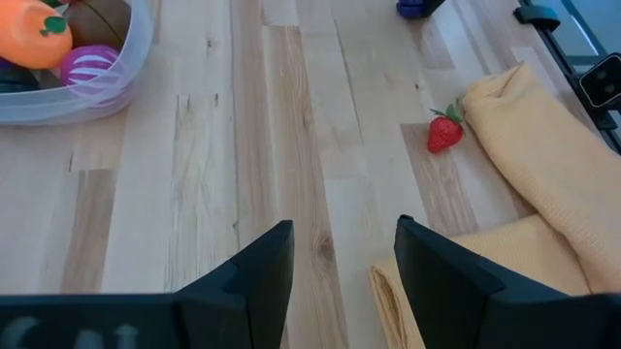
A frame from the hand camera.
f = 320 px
Q: If the smooth orange toy fruit at pixel 35,33 were nudged slightly to the right in the image, would the gap between it and the small red toy strawberry at pixel 444,127 in the photo shrink?
A: yes
Q: To line the smooth orange toy fruit at pixel 35,33 up horizontally with the small red toy strawberry at pixel 444,127 in the image, which way should it slide, right or left?
A: right
